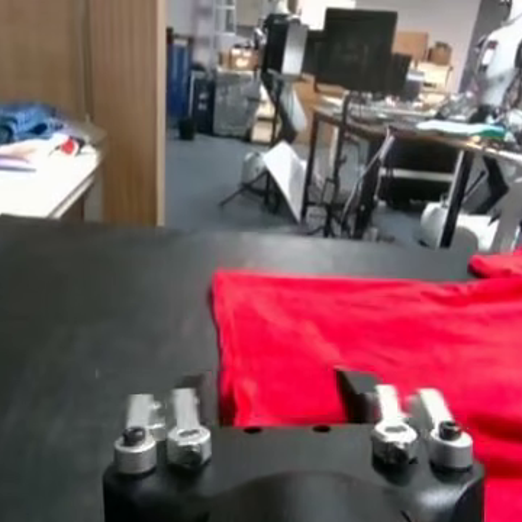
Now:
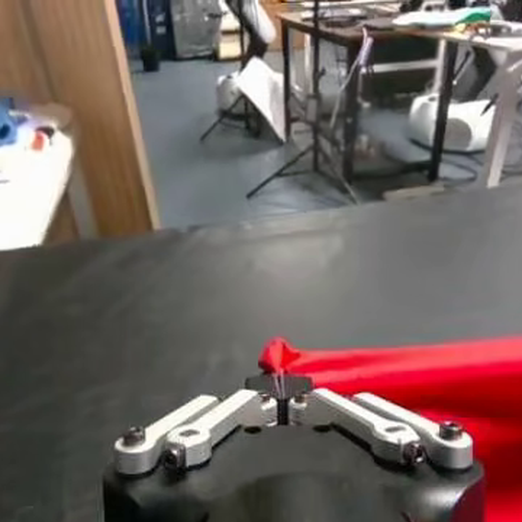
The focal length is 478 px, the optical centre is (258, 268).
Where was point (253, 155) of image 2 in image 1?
[266, 227]
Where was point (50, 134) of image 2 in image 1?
[80, 144]
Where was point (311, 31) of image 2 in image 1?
[339, 124]
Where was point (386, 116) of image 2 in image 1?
[399, 217]
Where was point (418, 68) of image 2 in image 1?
[435, 180]
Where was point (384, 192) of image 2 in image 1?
hidden
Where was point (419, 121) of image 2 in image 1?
[430, 223]
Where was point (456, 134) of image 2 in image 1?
[463, 242]
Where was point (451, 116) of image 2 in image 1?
[460, 224]
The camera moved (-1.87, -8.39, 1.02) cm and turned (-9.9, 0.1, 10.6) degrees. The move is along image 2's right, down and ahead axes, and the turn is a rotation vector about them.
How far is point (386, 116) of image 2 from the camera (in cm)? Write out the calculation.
Same point in image 1: (399, 217)
Lens distortion: small
Corrected for the turn = (399, 217) rotated by (9.9, -0.1, -10.6) degrees = (384, 105)
Disparity in y = 105 - 116 = -11 px
Pixels from centre = 105 - 268 = -163 px
Depth = (focal length * move down - pixels from centre * move ahead) / disparity = (478 * (-8.39) - (-163) * 1.02) / (-11) = (-4010.42 - (-166.26)) / (-11) = -3844.16 / (-11) = 349.5 cm
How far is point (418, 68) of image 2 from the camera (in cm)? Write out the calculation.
Same point in image 1: (435, 180)
Lens distortion: small
Corrected for the turn = (435, 180) rotated by (9.9, -0.1, -10.6) degrees = (416, 58)
Disparity in y = 58 - 68 = -10 px
Pixels from centre = 58 - 268 = -210 px
Depth = (focal length * move down - pixels from centre * move ahead) / disparity = (478 * (-8.39) - (-210) * 1.02) / (-10) = (-4010.42 - (-214.2)) / (-10) = -3796.22 / (-10) = 379.6 cm
